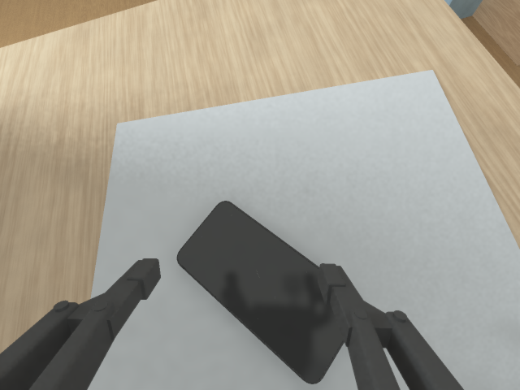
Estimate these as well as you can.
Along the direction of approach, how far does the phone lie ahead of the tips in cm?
5.5 centimetres
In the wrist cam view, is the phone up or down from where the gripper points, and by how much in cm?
down by 5.8 centimetres
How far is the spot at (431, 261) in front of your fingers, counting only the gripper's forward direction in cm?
6.3 centimetres
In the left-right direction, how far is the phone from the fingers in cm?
right by 1.5 centimetres
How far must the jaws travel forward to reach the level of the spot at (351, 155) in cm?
13.1 centimetres
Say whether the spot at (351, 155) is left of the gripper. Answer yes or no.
no
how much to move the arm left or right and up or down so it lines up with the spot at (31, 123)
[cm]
left by 29.8 centimetres / up by 7.2 centimetres
